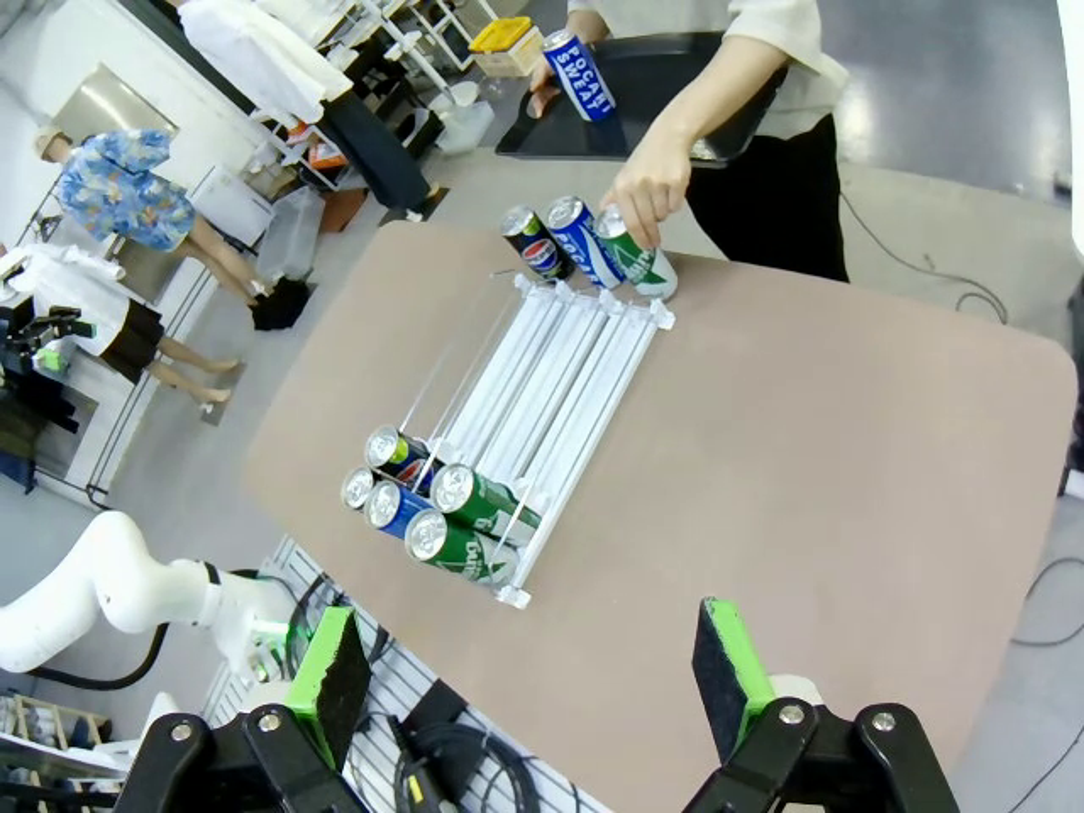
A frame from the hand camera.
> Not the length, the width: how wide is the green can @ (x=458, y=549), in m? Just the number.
0.044
